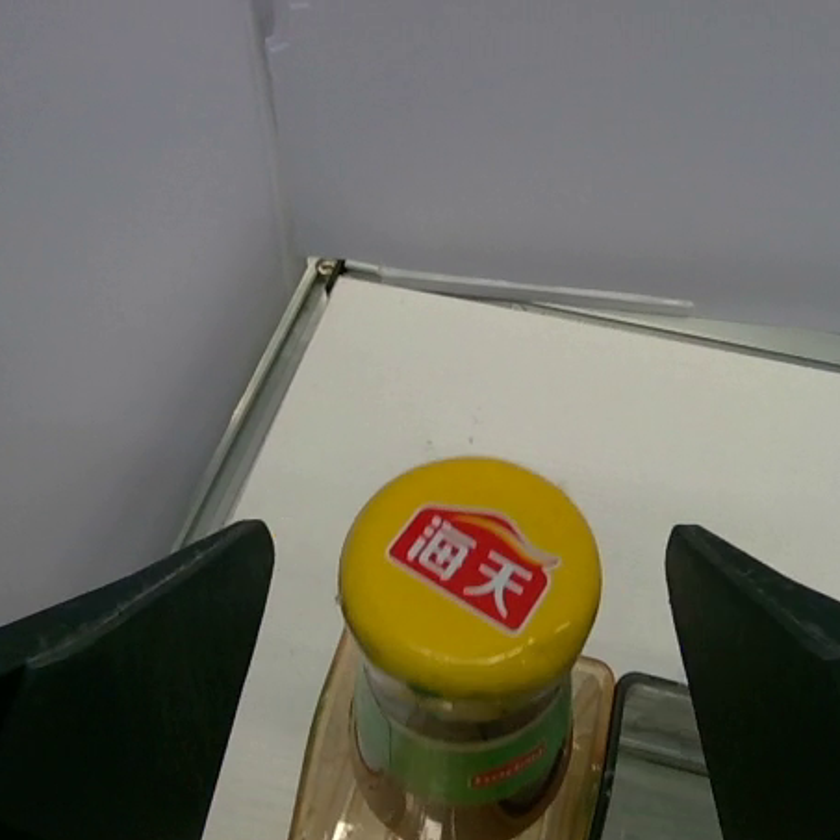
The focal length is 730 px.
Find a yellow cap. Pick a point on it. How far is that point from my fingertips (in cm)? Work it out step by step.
Where the fingertips would meet: at (468, 539), depth: about 14.9 cm
Yellow cap: at (471, 566), depth: about 8.8 cm
Ahead = object depth - fingertip depth = 8.8 - 14.9 = -6.1 cm
Right of the fingertips: about 0.3 cm
Down from the fingertips: about -0.4 cm
Total distance = sqrt(ahead^2 + right^2 + down^2) = sqrt((-6.1)^2 + 0.3^2 + (-0.4)^2) = 6.1 cm
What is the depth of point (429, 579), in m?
0.087
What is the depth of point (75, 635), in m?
0.088
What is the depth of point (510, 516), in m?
0.092
